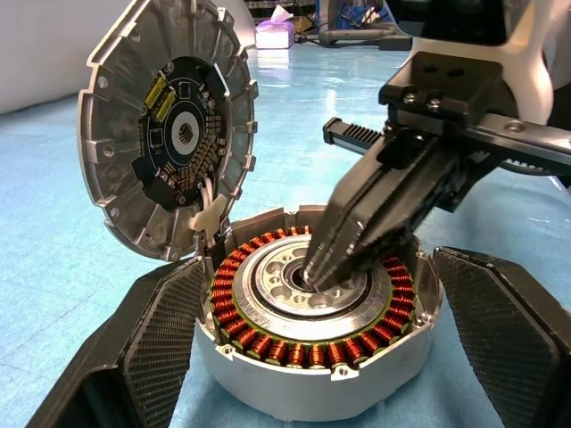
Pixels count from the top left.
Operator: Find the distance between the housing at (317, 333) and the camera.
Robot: The camera is 112 mm from the housing at (317, 333).
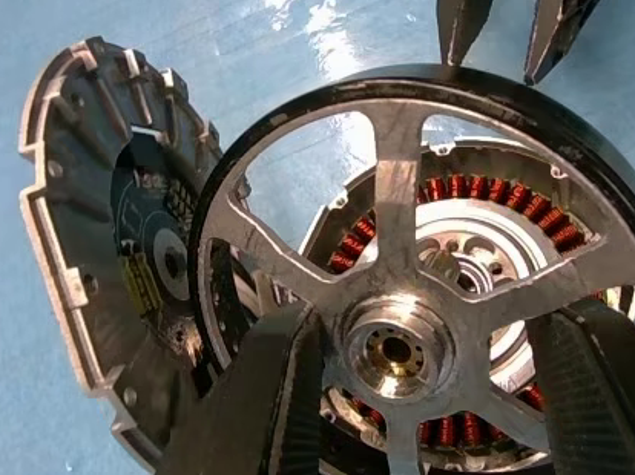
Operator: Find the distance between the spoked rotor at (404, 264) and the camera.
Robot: The camera is 96 mm from the spoked rotor at (404, 264).
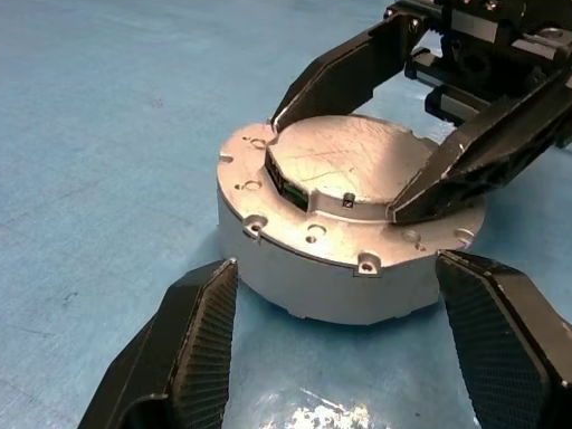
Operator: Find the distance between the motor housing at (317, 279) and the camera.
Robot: The camera is 124 mm from the motor housing at (317, 279).
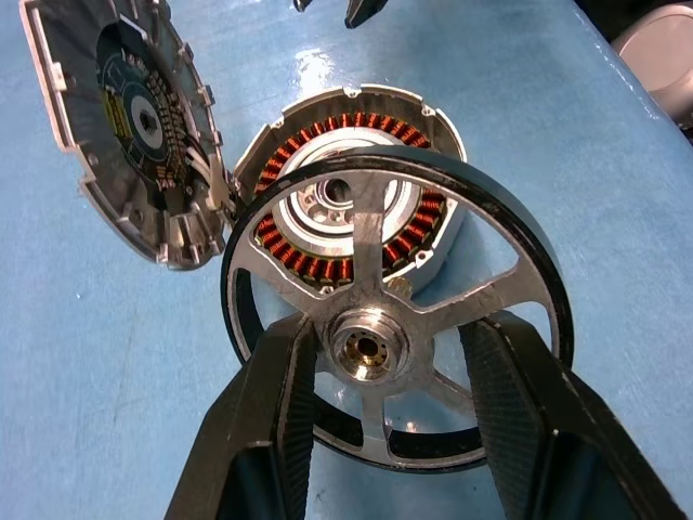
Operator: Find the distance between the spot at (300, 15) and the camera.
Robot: The camera is 253 mm from the spot at (300, 15).
